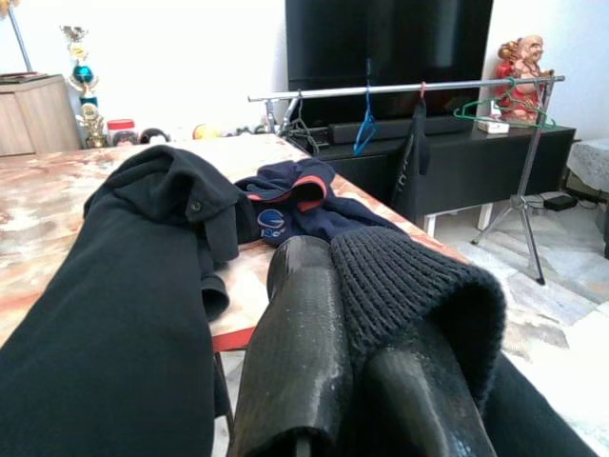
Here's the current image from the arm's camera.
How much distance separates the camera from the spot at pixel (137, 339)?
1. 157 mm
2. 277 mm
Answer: 2
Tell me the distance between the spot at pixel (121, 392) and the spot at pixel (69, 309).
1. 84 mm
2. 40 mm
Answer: 1
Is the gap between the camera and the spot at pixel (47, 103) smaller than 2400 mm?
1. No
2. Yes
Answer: 2
